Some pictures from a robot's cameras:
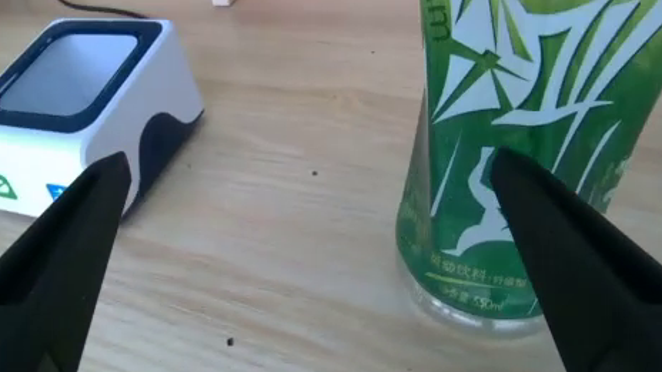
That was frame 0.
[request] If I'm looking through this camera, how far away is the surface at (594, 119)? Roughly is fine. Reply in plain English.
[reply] 119 mm or so.
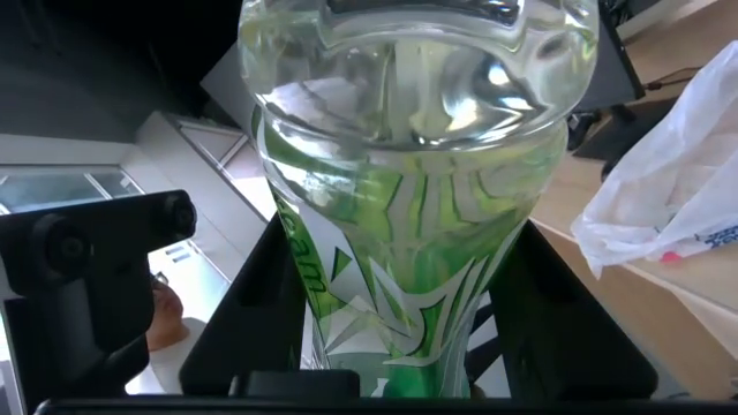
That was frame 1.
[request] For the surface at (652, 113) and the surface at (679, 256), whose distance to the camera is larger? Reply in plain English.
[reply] The more distant is the surface at (652, 113).
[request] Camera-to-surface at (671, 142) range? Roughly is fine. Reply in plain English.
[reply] Approximately 568 mm.
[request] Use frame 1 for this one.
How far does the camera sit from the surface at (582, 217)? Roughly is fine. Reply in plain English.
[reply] Roughly 615 mm from the viewpoint.
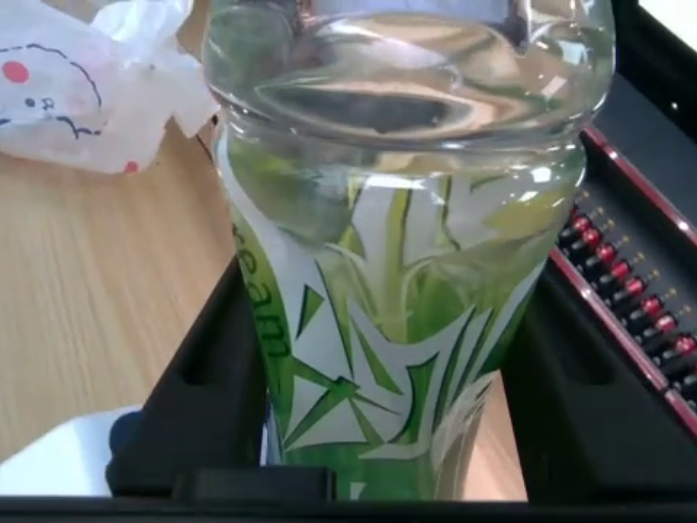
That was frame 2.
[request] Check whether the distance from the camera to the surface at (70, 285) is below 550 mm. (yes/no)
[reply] yes
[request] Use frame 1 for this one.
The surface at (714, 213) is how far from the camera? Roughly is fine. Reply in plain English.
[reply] Around 423 mm.
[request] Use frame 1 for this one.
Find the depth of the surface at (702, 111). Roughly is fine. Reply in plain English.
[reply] It's roughly 540 mm from the lens.
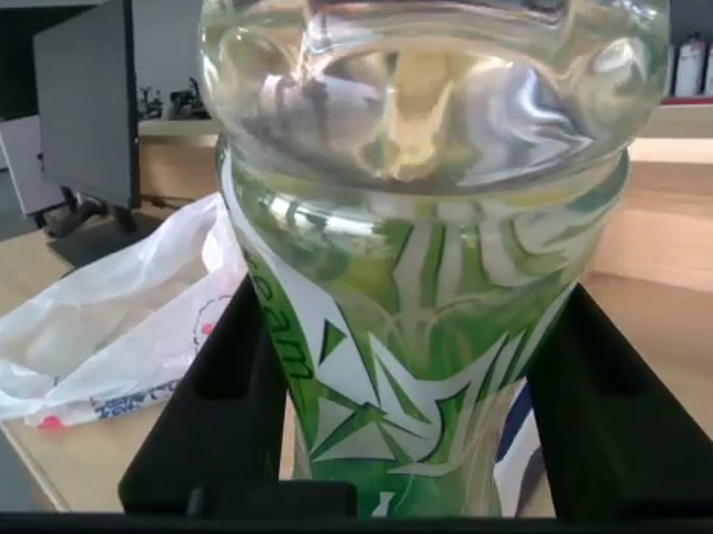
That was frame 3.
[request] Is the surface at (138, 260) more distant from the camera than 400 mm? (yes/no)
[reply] yes
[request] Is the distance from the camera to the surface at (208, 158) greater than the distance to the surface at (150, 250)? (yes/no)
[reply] yes
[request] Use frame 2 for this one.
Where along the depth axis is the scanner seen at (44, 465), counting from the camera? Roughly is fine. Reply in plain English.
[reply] It's roughly 157 mm from the lens.
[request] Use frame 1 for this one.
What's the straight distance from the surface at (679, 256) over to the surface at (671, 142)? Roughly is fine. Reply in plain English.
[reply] Close to 211 mm.
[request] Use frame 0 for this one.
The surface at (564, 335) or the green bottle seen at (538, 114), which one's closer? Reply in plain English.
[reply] Going with the surface at (564, 335).
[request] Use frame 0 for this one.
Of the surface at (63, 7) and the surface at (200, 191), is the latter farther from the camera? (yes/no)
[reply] no
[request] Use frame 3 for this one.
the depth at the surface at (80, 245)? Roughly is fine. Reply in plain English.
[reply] Approximately 936 mm.
